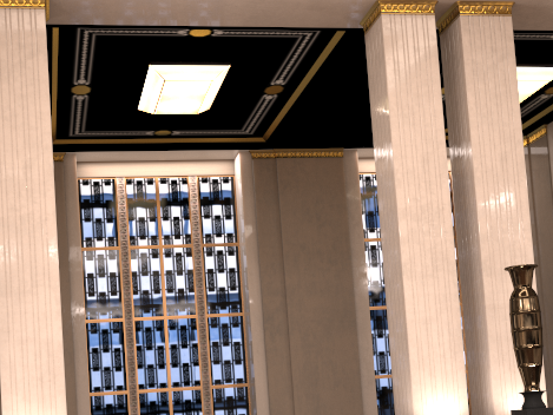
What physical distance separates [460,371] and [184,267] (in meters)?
8.12

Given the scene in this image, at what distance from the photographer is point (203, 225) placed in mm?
19729

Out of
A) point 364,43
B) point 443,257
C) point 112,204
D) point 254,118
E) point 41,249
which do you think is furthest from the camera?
point 112,204

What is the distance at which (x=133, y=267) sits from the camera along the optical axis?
63.2 feet

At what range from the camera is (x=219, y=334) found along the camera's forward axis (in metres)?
19.3

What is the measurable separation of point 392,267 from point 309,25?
3.36 meters

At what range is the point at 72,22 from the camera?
13199 mm

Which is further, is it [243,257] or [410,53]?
[243,257]

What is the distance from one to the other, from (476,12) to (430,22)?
64 cm

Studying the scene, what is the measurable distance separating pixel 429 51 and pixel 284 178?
6.69 meters

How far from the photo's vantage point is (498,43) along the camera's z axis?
44.3 feet

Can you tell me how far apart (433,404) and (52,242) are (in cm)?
486

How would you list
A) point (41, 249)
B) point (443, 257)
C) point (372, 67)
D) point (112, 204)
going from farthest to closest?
point (112, 204), point (372, 67), point (443, 257), point (41, 249)

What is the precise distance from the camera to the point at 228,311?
1947 cm

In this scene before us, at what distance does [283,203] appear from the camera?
19.5m

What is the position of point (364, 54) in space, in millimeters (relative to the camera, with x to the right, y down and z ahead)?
(1245, -2124, 15081)

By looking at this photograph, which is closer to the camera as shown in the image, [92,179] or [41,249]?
[41,249]

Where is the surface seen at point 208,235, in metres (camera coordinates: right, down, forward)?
(-1.29, 0.53, 19.72)

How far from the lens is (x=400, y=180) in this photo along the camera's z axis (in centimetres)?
1281

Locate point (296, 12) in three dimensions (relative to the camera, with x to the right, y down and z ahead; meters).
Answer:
(0.25, -2.41, 13.41)

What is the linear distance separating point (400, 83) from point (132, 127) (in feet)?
21.3

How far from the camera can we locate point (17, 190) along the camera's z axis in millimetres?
11783
